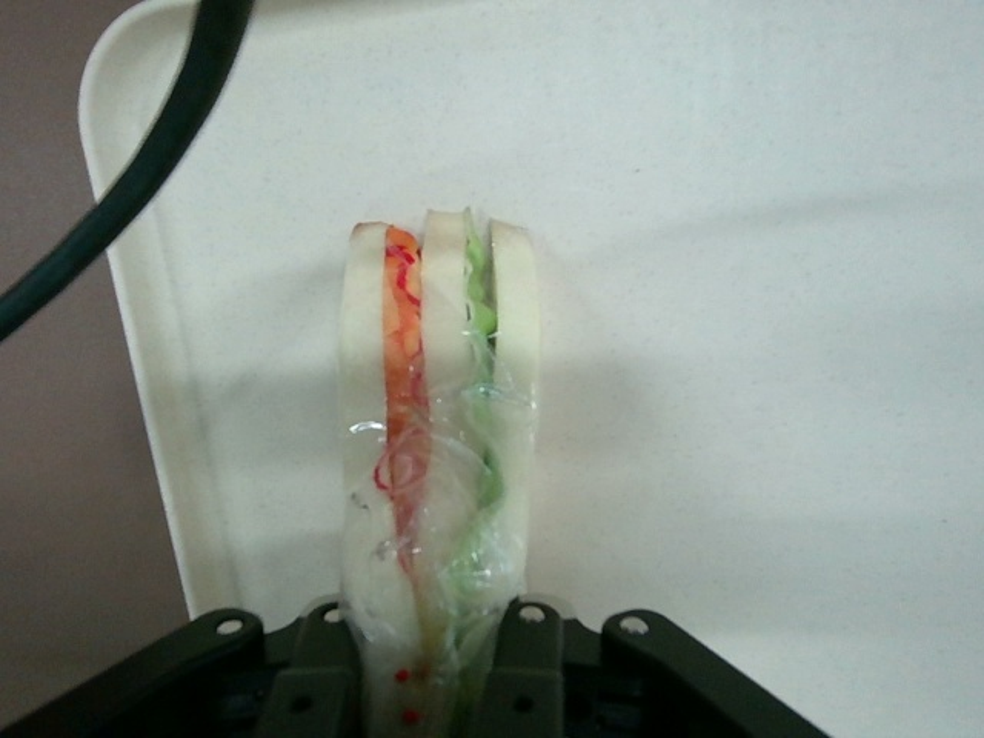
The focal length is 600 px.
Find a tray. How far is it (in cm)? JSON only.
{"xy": [771, 308], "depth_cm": 17.2}
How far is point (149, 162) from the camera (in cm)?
16.6
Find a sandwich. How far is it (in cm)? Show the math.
Location: (438, 462)
Edges: (343, 474), (534, 474)
Apparent size = 534 - 343 = 191 px
Real size ~ 4.2 cm
Distance from the camera = focal length * real size / apparent size = 600 * 4.2 / 191 = 13.2 cm
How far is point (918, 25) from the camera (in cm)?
15.5
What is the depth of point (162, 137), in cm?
15.5
